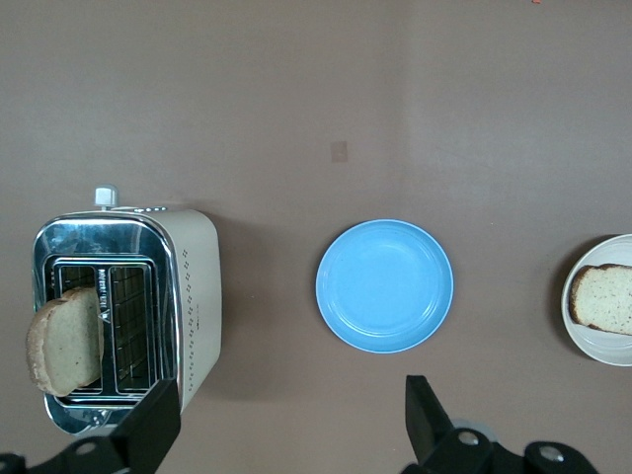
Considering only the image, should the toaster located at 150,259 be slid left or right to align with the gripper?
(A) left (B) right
B
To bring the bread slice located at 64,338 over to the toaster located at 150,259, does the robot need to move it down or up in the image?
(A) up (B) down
A
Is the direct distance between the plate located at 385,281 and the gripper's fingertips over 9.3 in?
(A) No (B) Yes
B
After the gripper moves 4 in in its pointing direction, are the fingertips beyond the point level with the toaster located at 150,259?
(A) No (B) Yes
A
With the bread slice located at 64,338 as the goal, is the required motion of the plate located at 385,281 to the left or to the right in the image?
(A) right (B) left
B
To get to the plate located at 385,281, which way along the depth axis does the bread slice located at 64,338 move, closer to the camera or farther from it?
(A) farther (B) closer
A
